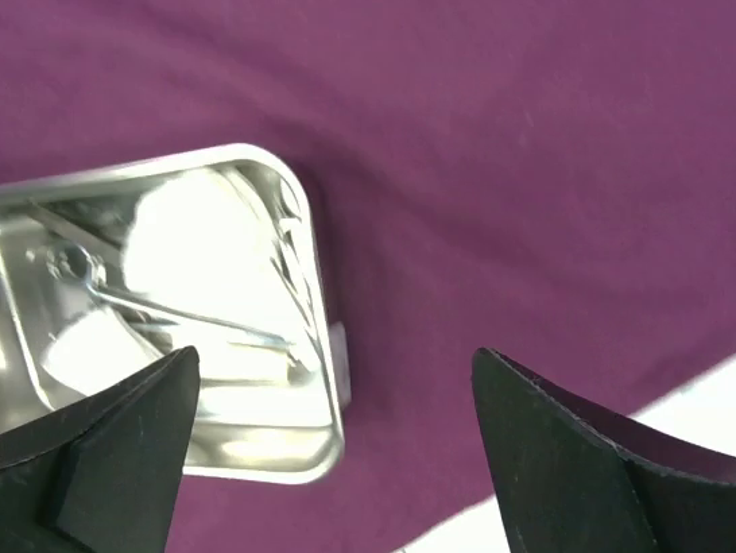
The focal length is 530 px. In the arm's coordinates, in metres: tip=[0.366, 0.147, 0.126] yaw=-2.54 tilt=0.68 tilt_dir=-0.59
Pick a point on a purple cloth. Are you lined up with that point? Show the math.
Purple cloth: at (525, 139)
Going straight down, the gripper lands at: (406, 277)
Gap right in the picture ≈ 0.049 m
Gap up in the picture ≈ 0.063 m
Picture right, in the arm's axes = (cos(yaw), sin(yaw)) = (cos(-2.54), sin(-2.54)) = (-0.824, -0.566)
Picture up, in the arm's axes = (-sin(yaw), cos(yaw)) = (0.566, -0.824)
Move = gap right × picture right + gap up × picture up = 0.049 × (-0.824, -0.566) + 0.063 × (0.566, -0.824) = (-0.005, -0.080) m
New position = tip + move = (0.366, 0.147) + (-0.005, -0.080) = (0.361, 0.067) m
Length of the move = √((-0.005)² + (-0.080)²) = 0.080 m
Lined up (within 0.02 m)? 0.080 ≥ 0.02, so no
